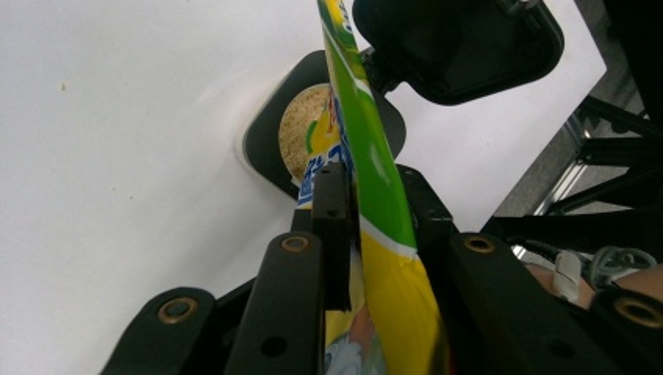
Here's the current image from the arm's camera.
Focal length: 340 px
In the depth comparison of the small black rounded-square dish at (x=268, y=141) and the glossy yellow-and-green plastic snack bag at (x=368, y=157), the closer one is the glossy yellow-and-green plastic snack bag.
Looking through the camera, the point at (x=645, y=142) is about 1.165 m away.
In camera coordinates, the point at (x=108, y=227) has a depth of 0.217 m.
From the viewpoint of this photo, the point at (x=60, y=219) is 0.208 m away.
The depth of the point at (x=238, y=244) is 0.248 m.
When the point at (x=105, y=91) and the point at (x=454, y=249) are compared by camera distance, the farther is the point at (x=105, y=91).
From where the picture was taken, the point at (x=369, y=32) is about 0.166 m away.
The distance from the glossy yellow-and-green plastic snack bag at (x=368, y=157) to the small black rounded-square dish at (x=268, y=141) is 0.094 m.
